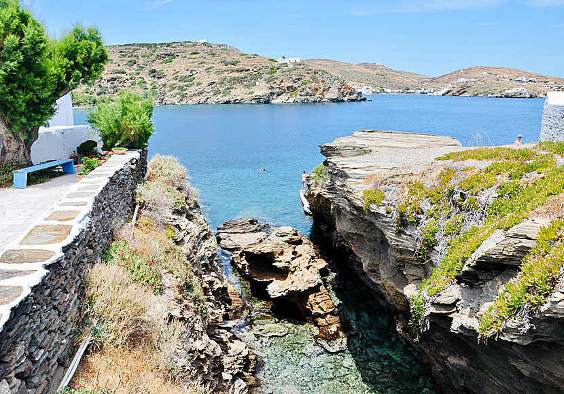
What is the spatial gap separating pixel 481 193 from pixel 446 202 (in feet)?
3.22

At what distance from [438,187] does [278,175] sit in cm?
3208

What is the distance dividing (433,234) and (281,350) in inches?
271

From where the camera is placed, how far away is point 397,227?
11.2 meters

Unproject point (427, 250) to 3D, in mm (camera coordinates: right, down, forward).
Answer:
(3793, 1395, 10266)

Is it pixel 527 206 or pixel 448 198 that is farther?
pixel 448 198

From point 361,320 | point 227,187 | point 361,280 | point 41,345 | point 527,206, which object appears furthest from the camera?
point 227,187

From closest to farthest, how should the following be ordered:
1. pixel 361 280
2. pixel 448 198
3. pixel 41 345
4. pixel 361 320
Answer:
1. pixel 41 345
2. pixel 448 198
3. pixel 361 320
4. pixel 361 280

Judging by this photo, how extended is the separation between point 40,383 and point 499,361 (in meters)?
8.11

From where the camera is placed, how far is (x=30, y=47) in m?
13.5

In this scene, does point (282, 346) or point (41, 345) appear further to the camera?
point (282, 346)

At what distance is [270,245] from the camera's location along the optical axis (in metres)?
18.6

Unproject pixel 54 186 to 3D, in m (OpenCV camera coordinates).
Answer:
(-7.95, -0.37, 13.74)

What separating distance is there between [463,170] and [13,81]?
49.0 feet

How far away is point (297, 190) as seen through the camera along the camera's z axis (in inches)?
1448

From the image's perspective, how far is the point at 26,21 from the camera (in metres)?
14.1

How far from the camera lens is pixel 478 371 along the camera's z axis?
8852 millimetres

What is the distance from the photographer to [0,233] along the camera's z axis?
868cm

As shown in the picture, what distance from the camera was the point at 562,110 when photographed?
17.4 m

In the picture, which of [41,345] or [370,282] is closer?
[41,345]

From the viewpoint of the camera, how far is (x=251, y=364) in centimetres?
1250

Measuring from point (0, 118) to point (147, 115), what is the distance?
5139mm

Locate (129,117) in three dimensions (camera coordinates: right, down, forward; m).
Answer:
(-6.27, -3.25, 16.14)
